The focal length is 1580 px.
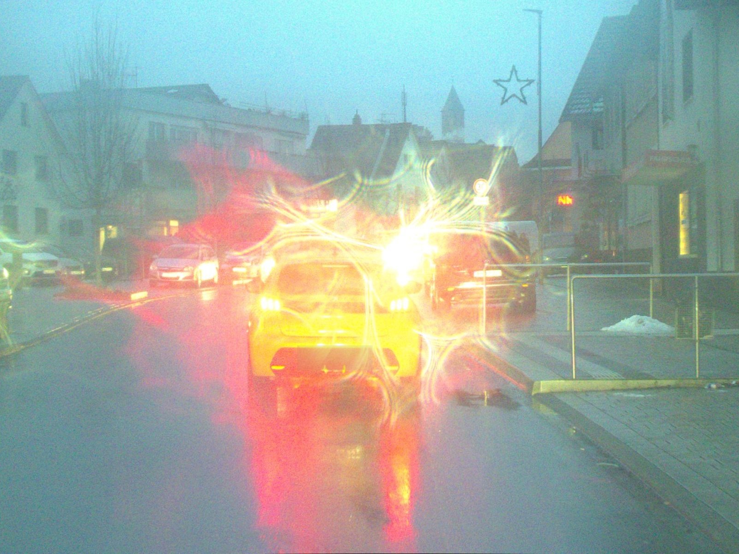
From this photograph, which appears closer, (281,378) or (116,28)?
(281,378)

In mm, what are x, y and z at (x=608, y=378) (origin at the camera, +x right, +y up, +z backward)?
(2366, -1005, -15677)

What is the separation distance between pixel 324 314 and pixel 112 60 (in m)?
30.9

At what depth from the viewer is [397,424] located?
1475 cm

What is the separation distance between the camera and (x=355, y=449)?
14.7 meters

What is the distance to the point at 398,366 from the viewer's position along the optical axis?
14730 mm

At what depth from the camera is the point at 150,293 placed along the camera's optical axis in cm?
4398

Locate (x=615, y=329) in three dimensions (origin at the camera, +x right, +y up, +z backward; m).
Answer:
(3.66, -0.78, -23.50)

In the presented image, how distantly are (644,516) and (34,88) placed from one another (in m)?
72.5

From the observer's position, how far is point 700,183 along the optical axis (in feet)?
104

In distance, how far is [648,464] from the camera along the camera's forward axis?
429 inches

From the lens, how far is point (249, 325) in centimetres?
1481

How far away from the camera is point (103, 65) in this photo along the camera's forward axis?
144 feet

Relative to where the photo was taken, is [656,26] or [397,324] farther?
[656,26]

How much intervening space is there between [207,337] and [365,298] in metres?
1.52

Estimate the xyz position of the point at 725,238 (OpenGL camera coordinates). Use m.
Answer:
(6.41, 0.69, -28.42)

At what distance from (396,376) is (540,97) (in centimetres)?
3520

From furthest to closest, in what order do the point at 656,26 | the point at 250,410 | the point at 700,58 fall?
the point at 656,26
the point at 700,58
the point at 250,410

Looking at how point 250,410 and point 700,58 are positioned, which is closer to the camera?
point 250,410

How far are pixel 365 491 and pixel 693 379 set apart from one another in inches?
137

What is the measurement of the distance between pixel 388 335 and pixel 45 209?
67.1 meters

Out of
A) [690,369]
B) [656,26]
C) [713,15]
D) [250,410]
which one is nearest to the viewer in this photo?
[250,410]

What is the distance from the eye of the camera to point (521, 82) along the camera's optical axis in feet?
160
